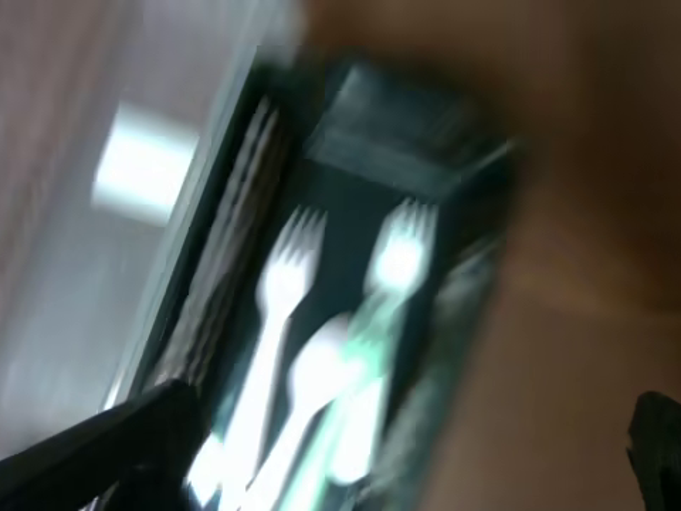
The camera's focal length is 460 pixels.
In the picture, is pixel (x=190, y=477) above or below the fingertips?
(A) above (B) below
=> B
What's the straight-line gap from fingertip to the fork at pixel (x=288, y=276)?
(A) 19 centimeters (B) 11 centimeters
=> A
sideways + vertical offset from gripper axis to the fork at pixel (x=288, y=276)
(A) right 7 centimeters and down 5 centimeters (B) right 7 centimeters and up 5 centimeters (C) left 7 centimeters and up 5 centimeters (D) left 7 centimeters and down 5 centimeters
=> D
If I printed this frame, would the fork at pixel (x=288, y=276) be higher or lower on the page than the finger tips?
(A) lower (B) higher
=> B
